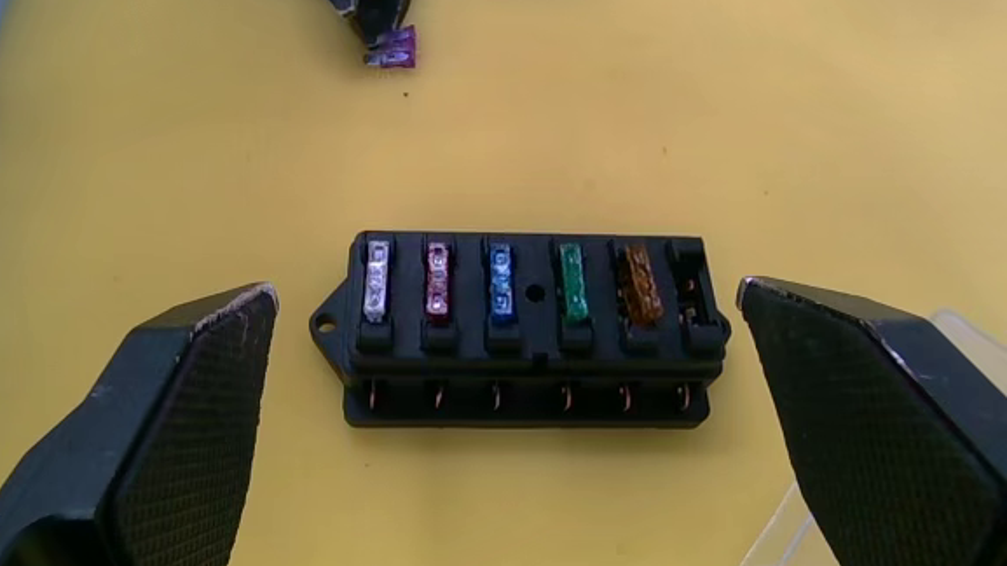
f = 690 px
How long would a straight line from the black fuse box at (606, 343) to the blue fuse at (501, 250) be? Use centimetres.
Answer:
3.4 centimetres
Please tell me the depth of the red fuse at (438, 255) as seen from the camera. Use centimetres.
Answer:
17.3 centimetres
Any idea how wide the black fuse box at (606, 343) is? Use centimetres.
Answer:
4.9 centimetres
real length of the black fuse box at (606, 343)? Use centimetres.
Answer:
10.8 centimetres
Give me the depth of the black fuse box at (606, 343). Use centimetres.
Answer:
16.6 centimetres
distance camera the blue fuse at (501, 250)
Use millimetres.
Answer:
175 millimetres
